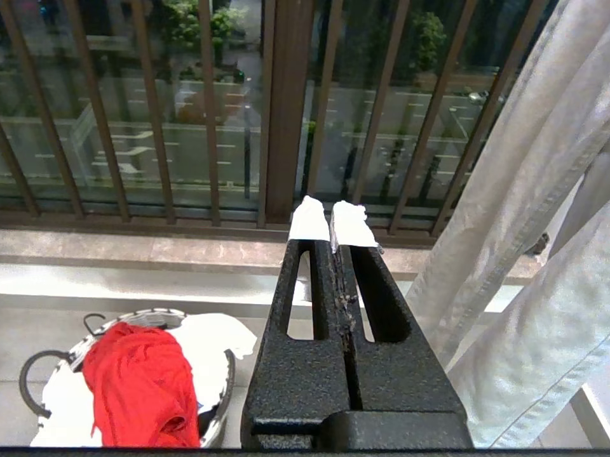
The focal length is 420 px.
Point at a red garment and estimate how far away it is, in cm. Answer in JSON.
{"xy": [136, 370], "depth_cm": 85.5}
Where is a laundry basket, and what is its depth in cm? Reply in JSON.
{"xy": [161, 318], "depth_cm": 102.3}
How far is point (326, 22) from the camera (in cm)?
85.5
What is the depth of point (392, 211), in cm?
124.6
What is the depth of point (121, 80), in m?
0.951
